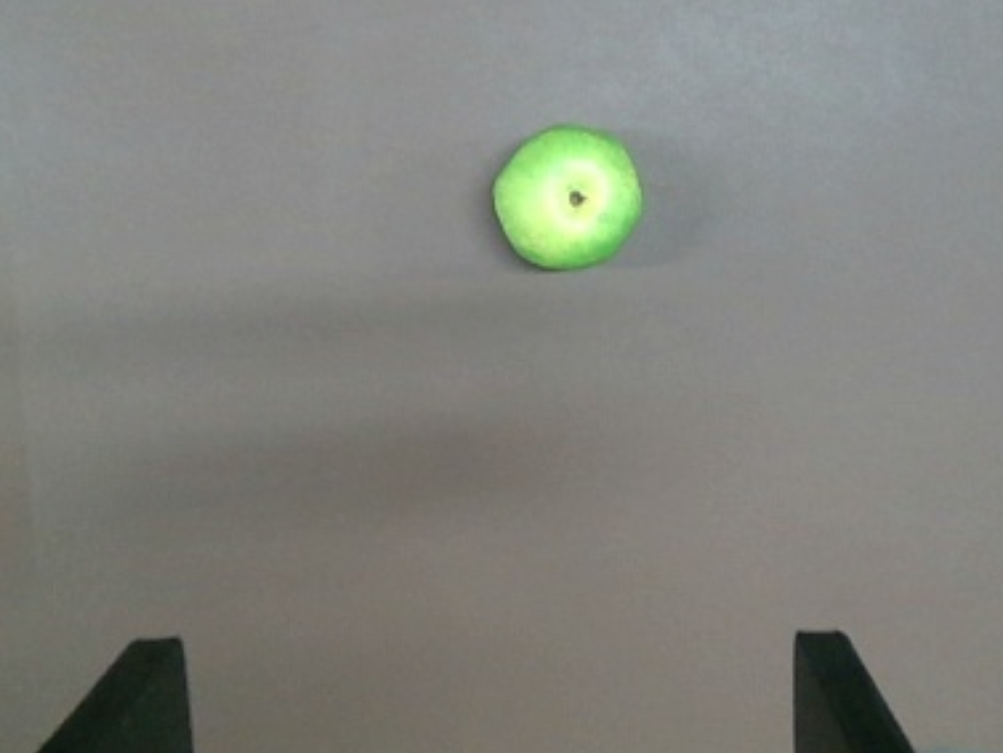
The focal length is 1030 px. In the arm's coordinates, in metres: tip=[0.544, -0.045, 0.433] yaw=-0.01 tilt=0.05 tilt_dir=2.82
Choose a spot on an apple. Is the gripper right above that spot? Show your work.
Apple: at (568, 195)
Going straight down, the gripper lands at: (566, 304)
Offset right in the picture ≈ 0.003 m
Offset up in the picture ≈ 0.064 m
Picture right, in the arm's axes = (cos(yaw), sin(yaw)) = (cos(-0.01), sin(-0.01)) = (1.000, -0.010)
Picture up, in the arm's axes = (-sin(yaw), cos(yaw)) = (0.010, 1.000)
Move = offset right × picture right + offset up × picture up = 0.003 × (1.000, -0.010) + 0.064 × (0.010, 1.000) = (0.004, 0.064) m
Target = tip + move = (0.544, -0.045) + (0.004, 0.064) = (0.548, 0.019) m
Distance to move = √(0.004² + 0.064²) = 0.064 m
Lined up (within 0.02 m)? 0.064 ≥ 0.02, so no
